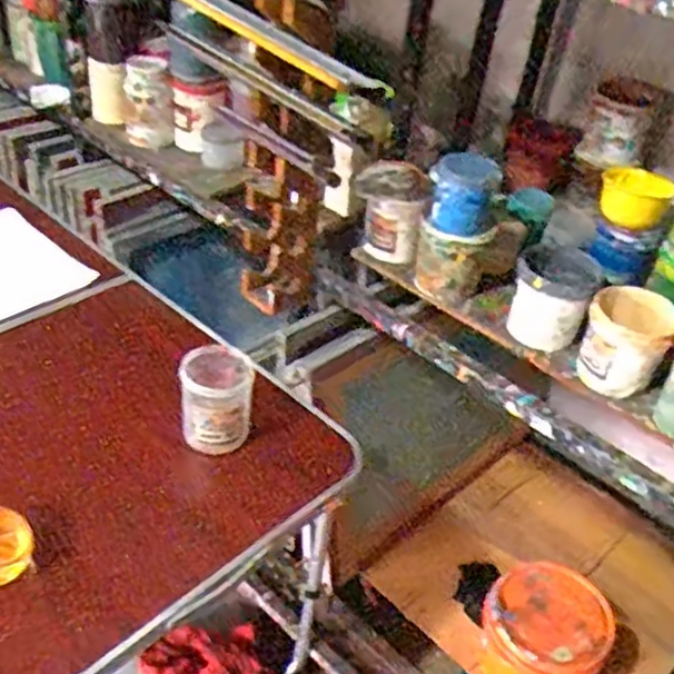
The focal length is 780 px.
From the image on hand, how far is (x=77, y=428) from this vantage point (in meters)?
1.313

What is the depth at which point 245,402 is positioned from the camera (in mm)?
1051

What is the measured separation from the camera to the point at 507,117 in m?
1.604

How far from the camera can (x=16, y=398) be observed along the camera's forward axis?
4.072 feet

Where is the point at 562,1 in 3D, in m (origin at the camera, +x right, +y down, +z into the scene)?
(0.415, -0.618, 1.451)

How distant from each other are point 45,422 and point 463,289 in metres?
0.725

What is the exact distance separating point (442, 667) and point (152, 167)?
1.150 meters

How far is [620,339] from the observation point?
1.106 m

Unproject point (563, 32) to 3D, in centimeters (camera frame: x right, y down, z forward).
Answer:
(42.9, -57.6, 149.1)

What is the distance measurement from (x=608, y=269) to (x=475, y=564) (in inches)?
27.91

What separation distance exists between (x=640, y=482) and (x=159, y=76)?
1207mm

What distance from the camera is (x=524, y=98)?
1587 millimetres

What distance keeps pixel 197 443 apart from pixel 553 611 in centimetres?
73.5

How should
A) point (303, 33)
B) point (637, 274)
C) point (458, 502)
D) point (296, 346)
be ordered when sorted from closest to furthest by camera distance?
point (303, 33) < point (637, 274) < point (296, 346) < point (458, 502)

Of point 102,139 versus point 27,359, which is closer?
point 27,359

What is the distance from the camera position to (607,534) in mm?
1676

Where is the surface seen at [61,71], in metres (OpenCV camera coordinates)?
(-0.546, -0.526, 1.547)

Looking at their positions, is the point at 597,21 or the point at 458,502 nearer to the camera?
the point at 597,21

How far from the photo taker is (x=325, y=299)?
1346mm

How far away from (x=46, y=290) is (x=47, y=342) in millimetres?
187

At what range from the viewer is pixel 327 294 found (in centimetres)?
134.0

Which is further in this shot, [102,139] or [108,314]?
[102,139]

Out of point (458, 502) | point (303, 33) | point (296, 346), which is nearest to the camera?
point (303, 33)
